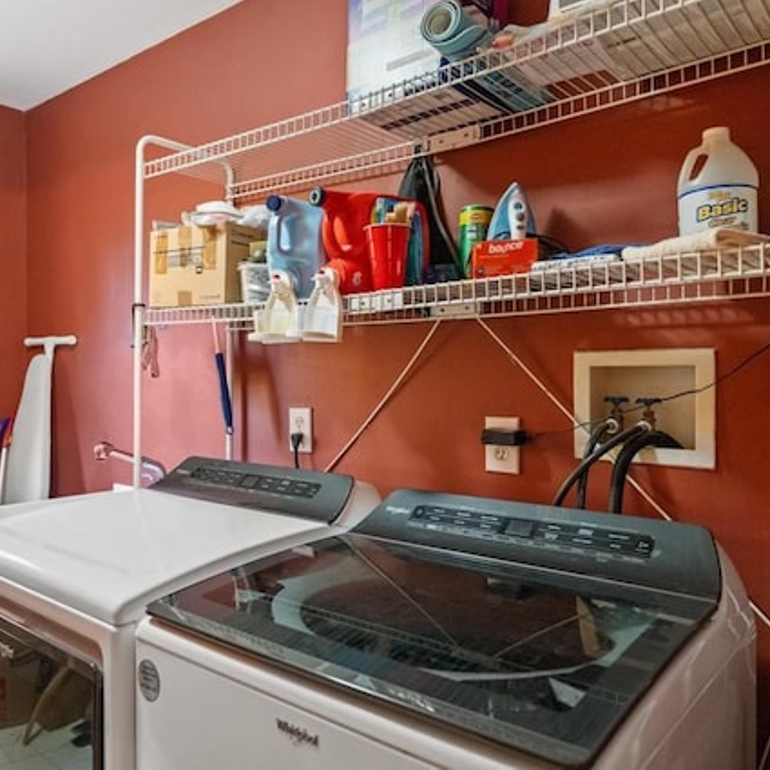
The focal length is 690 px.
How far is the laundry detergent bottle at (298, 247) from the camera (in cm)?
148.9
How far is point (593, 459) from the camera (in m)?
1.198
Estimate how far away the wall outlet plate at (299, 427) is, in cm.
184.9
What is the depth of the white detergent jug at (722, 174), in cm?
107.5
